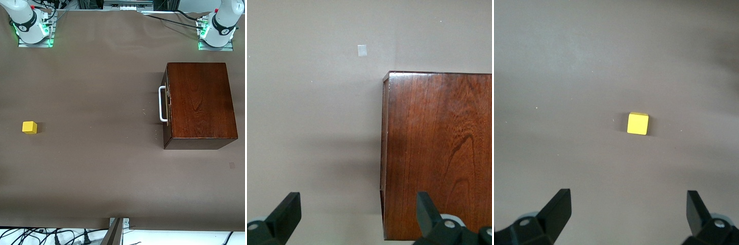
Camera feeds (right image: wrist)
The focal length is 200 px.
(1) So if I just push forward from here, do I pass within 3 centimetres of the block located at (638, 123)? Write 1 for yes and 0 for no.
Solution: 1
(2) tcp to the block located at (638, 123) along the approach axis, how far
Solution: 345 millimetres
